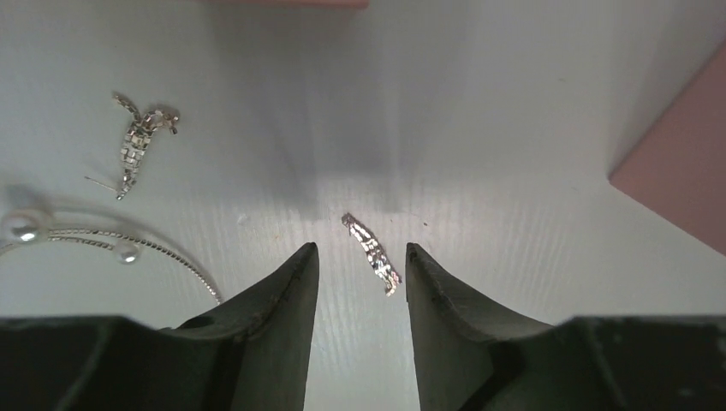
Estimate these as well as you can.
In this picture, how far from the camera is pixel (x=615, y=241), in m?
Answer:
0.182 m
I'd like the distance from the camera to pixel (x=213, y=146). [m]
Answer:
0.141 m
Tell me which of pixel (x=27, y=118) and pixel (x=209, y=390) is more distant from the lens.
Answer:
pixel (x=27, y=118)
